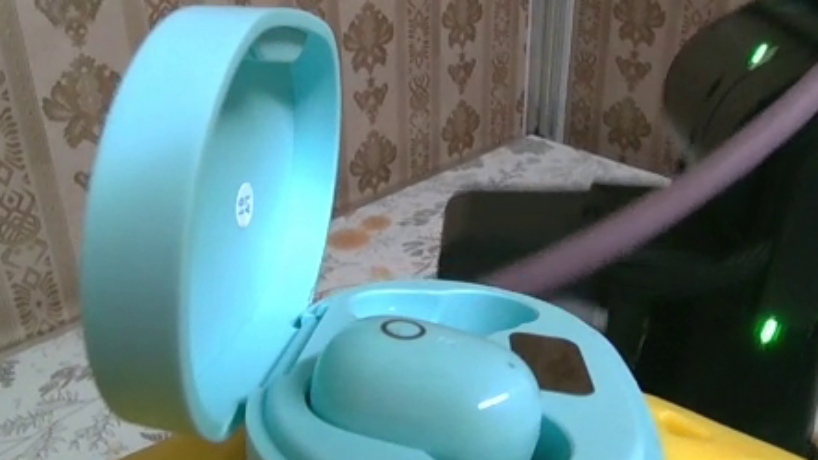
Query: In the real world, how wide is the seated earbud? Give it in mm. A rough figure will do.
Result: 11 millimetres.
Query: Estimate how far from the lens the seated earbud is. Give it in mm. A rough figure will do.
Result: 57 millimetres.
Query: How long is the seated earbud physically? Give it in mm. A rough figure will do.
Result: 19 millimetres.
